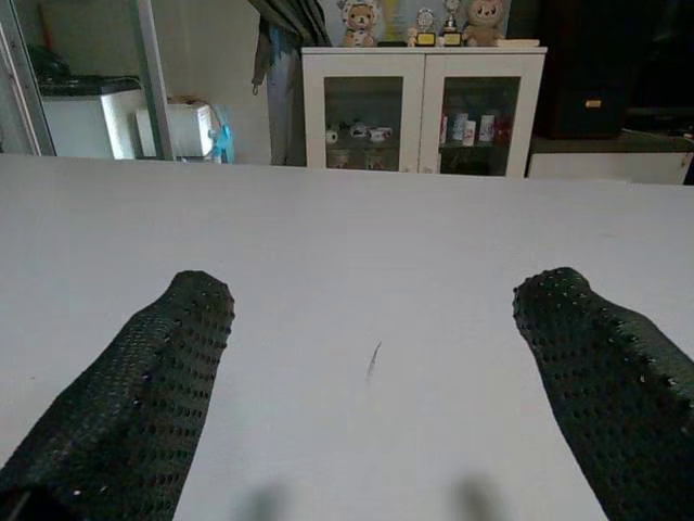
Depth-wise, the spot at pixel (300, 242) exceeds the spot at pixel (385, 404) by 19 centimeters.
The camera sees the spot at pixel (410, 372) at a depth of 24 centimeters.
Seen from the camera, the spot at pixel (470, 473) lies at a depth of 18 centimeters.
